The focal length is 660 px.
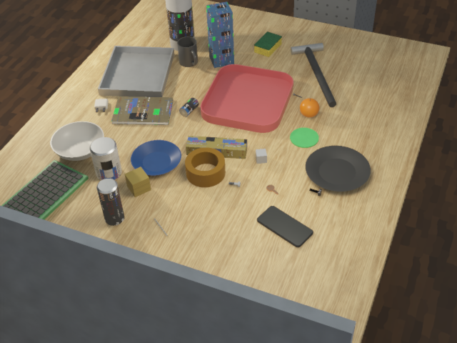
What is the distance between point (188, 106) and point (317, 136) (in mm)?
409

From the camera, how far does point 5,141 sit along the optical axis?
9.875 ft

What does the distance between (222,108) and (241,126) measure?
113mm

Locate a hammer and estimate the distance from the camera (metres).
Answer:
(315, 68), 2.157 metres

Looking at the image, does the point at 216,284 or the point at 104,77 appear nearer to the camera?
the point at 216,284

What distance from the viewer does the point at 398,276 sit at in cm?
241.6

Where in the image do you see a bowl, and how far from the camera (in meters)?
[75, 140], 1.978 meters

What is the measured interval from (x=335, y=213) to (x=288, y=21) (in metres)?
0.934

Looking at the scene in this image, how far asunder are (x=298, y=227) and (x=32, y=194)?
73.9cm

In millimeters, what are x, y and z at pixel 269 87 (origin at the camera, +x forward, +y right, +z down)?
(2130, 133, -273)

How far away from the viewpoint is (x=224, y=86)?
2.140m

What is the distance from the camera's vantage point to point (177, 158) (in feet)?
6.203

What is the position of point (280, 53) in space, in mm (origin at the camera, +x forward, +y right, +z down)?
(2265, 181, -409)

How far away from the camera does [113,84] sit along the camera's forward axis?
2167 millimetres

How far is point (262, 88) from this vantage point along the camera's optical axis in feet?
6.982

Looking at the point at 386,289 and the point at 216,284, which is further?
the point at 386,289

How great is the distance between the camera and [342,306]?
5.071 feet

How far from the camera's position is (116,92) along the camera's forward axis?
6.949 feet

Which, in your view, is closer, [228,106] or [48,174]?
[48,174]
